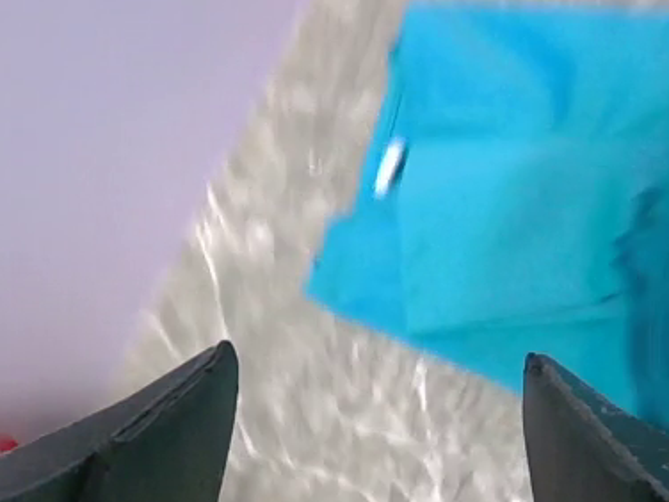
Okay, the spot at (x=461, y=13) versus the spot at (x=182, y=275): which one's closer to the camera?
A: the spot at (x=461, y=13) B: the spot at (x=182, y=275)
A
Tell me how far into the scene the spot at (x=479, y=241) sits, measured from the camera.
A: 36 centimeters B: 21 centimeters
A
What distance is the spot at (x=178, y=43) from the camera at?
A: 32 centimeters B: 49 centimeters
B
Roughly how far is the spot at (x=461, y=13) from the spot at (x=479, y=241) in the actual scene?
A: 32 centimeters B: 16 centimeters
B
